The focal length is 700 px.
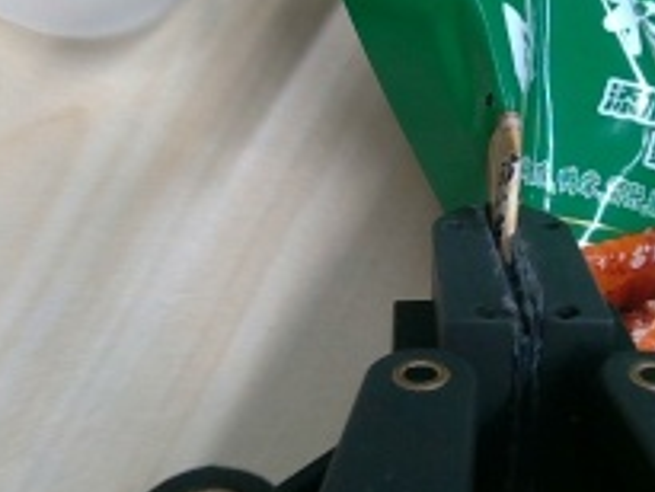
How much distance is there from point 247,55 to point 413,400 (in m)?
0.105

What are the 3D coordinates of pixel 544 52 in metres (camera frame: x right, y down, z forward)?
(0.035, -0.031, 0.107)

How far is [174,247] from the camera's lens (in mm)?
135

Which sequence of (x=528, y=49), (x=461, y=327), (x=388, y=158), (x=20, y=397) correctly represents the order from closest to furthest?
(x=461, y=327) → (x=528, y=49) → (x=20, y=397) → (x=388, y=158)

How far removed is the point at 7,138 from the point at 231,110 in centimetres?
4.2

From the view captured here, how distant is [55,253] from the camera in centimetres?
13.4

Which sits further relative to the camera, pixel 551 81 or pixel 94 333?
pixel 94 333

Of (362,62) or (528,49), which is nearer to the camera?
(528,49)

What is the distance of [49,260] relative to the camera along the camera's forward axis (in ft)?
0.437

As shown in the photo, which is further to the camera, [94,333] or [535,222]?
[94,333]

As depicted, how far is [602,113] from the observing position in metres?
0.110

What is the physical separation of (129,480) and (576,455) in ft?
0.246

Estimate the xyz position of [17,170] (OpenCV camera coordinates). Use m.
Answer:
(-0.057, -0.014, 0.139)

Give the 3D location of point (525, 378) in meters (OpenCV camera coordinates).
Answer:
(0.023, 0.015, 0.077)

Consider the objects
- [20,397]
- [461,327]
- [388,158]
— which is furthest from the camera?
[388,158]

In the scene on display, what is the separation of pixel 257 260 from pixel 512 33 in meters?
0.063

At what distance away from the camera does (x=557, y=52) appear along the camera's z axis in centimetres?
10.9

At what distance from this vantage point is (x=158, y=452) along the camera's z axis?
122 mm

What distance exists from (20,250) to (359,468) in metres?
0.096

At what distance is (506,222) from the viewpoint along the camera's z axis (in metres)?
0.093

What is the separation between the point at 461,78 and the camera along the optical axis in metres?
0.104

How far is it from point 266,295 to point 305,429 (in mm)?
25

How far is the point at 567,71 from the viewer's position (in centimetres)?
10.9
